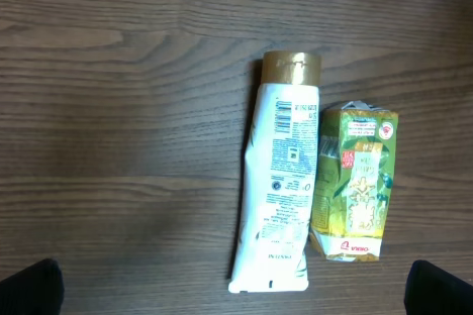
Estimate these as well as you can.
<question>how much further does the gripper need to advance to be level with the white barcode at pixel <284, 106></question>
<answer>7.1 inches</answer>
<question>am i left of the white barcode at pixel <284, 106></question>
<answer>Yep</answer>
<question>if the hand moves 10 inches straight ahead, does it still fall short of the tube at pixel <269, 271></question>
<answer>Nope</answer>
<question>Along the approach direction, how far must the gripper still advance to reach the packet at pixel <356, 160>?</question>
<answer>6.4 inches</answer>
